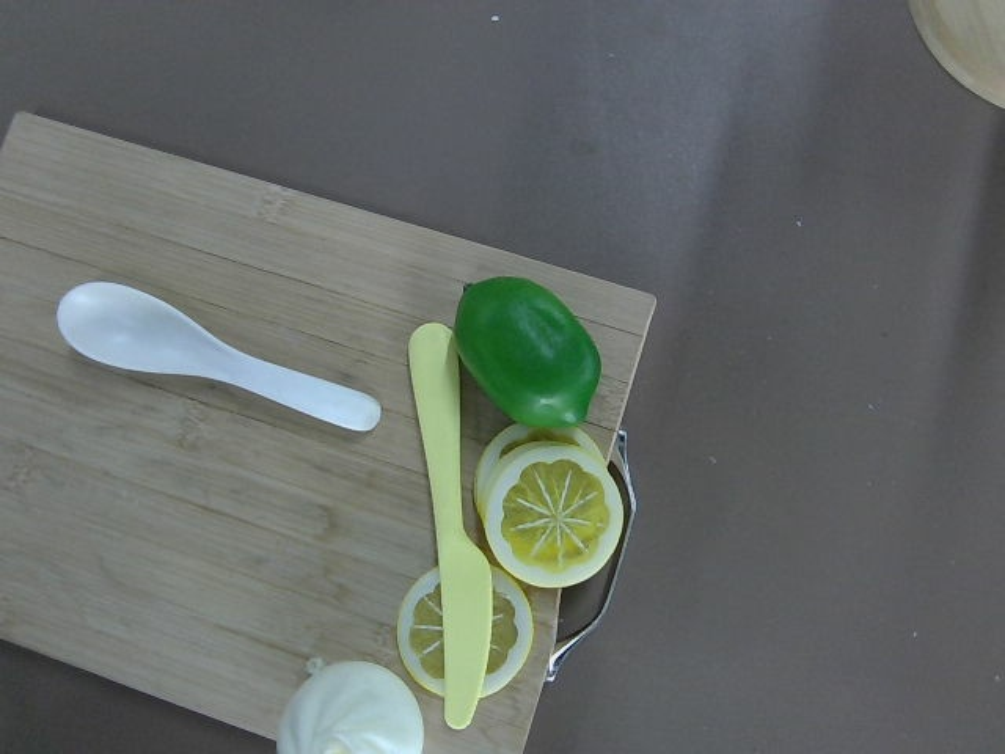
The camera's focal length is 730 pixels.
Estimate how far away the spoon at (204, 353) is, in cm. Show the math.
True span ≈ 15.2 cm
Opposite edges: (58, 305), (379, 412)
Span in pixels = √((379 - 58)² + (412 - 305)²) = 338 px
Distance = focal length × true span / span in pixels = 730 × 15.2 / 338 = 32.8 cm
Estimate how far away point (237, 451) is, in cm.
33.6
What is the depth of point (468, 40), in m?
0.369
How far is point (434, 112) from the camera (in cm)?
36.4
